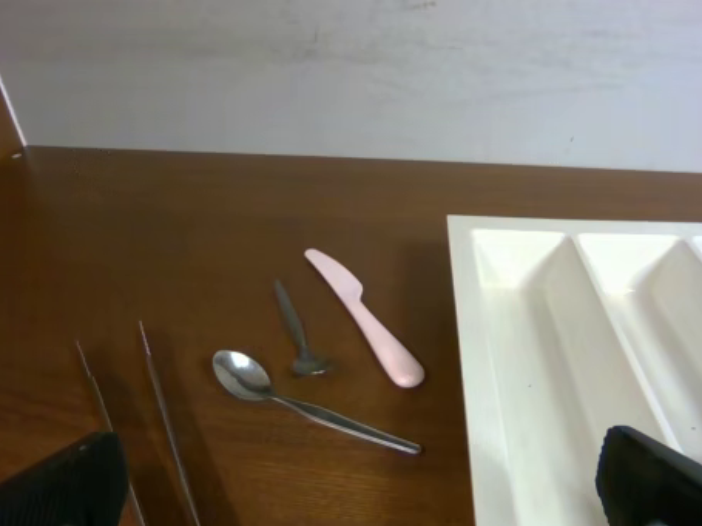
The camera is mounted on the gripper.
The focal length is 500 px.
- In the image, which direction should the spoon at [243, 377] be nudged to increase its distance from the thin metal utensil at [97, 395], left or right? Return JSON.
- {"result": "right"}
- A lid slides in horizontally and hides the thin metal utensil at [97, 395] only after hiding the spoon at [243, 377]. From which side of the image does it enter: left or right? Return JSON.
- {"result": "right"}
